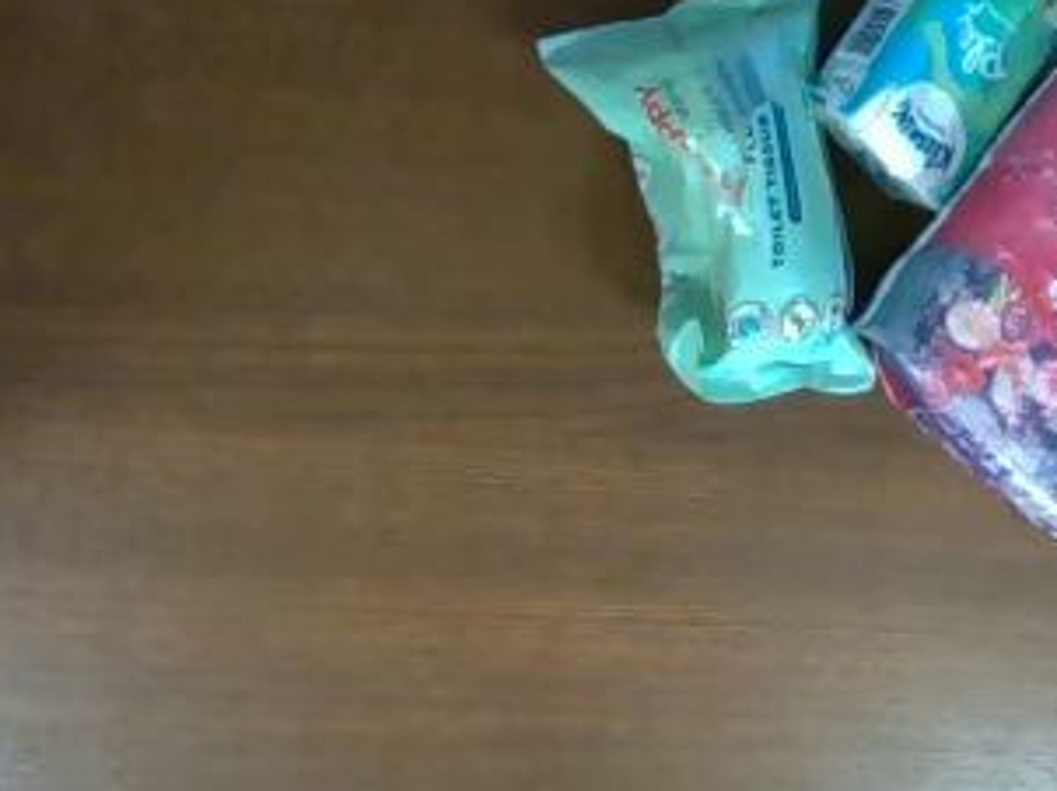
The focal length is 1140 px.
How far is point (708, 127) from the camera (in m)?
0.31
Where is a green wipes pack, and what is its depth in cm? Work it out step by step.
Location: (694, 78)
Edge pixels: (676, 4), (734, 399)
Apparent span = sqrt((734 - 676)^2 + (399 - 4)^2) = 399 px
True span ≈ 11.2 cm
Depth = focal length * true span / apparent span = 1140 * 11.2 / 399 = 32.0 cm
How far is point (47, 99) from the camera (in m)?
0.33
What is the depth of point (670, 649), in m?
0.38
